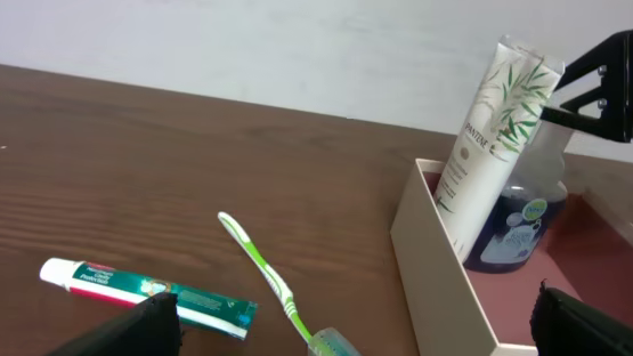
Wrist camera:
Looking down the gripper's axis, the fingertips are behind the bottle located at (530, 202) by 21 centimeters.
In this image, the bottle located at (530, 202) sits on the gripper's right.
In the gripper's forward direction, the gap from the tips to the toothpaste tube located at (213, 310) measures 12 centimeters.
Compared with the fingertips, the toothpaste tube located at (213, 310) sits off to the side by 9 centimeters to the left.
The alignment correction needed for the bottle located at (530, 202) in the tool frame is 16 centimeters to the right and 9 centimeters down.
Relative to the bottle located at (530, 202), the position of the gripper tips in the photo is lower.
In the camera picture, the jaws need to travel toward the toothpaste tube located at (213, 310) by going down.
